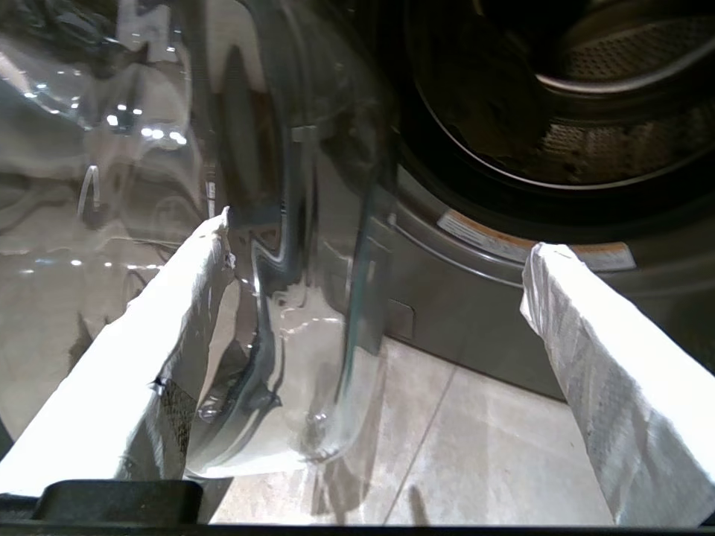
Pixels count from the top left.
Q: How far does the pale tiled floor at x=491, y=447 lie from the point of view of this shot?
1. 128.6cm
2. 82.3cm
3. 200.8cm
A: 2.
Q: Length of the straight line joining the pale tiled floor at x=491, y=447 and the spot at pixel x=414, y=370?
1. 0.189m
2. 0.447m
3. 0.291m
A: 1.
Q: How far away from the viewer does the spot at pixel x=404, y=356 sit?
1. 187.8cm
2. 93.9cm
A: 2.
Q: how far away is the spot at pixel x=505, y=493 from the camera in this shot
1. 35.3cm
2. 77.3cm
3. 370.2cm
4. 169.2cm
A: 2.
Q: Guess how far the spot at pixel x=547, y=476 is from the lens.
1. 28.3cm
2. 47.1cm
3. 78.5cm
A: 3.
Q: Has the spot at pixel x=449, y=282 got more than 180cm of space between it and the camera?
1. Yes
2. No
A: 2.
